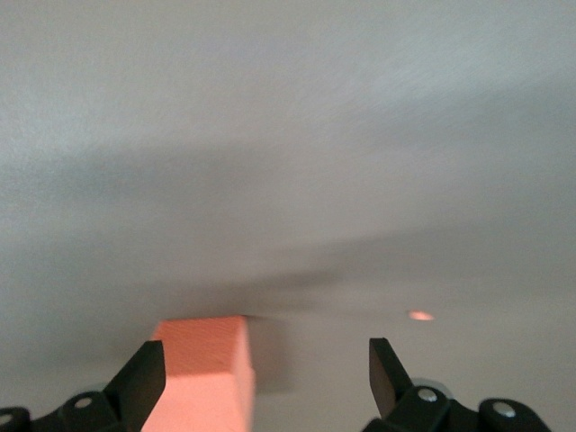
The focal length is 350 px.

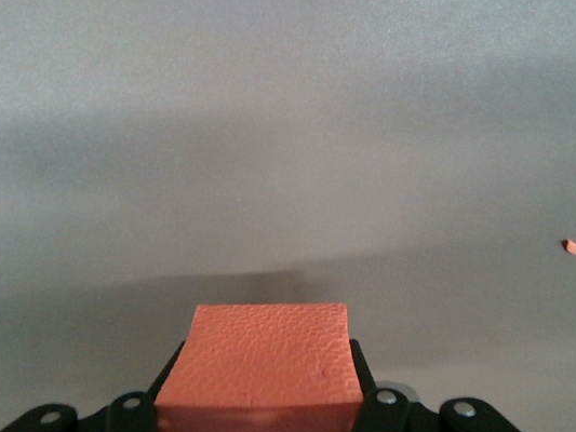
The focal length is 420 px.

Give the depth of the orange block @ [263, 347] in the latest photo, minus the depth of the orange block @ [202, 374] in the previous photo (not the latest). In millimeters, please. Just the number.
-39
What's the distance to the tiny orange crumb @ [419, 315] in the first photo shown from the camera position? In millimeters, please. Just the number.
260
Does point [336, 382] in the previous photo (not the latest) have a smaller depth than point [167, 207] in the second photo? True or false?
False.
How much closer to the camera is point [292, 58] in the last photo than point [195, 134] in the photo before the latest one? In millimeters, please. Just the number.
30
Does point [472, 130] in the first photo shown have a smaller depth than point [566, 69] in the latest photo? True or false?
False.
